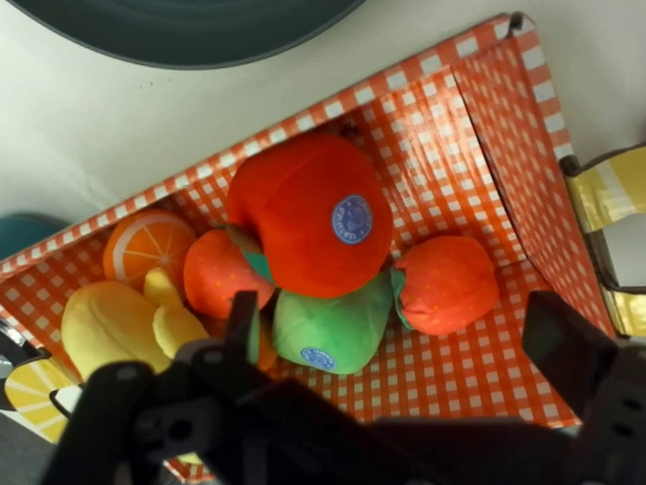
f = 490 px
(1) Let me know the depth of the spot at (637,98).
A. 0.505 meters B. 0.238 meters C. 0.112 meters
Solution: B.
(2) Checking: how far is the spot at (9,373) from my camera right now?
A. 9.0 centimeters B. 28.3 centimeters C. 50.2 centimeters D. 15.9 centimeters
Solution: B.
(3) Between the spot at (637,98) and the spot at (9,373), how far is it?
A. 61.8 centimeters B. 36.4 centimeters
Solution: B.
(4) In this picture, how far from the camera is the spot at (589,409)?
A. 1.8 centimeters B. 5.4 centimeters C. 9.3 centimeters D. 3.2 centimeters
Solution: C.
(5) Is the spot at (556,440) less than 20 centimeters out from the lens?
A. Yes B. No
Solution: A.
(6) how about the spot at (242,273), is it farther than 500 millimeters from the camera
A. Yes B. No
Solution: B.
